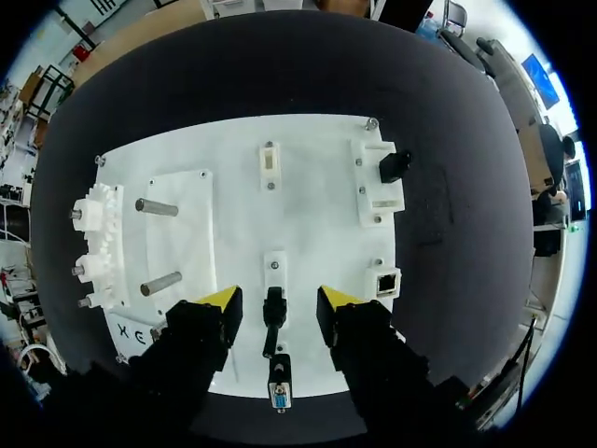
The Ethernet socket @ (387, 278) lies at a distance from the black Ethernet plug @ (392, 165) of about 0.076 m.
The distance between the lens and the black Ethernet plug @ (392, 165) is 0.100 m.
From where the picture was taken, the surface at (146, 107) is about 0.153 m away.
The distance between the lens and the Ethernet socket @ (387, 278) is 0.120 m.
From the lens, the surface at (133, 128) is about 0.151 m away.
